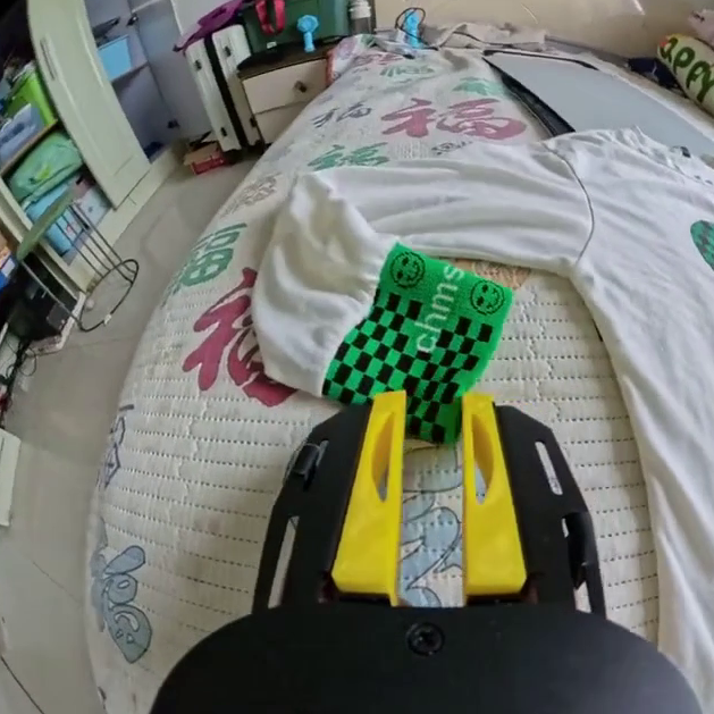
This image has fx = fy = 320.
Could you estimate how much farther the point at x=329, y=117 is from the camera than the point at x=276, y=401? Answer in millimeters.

323

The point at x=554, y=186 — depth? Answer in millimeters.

284

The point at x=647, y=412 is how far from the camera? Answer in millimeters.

146

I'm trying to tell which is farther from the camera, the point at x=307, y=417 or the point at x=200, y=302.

point at x=200, y=302

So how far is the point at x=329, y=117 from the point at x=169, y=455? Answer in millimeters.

635

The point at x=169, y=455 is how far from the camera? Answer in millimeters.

215

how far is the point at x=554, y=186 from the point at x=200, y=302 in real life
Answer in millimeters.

390

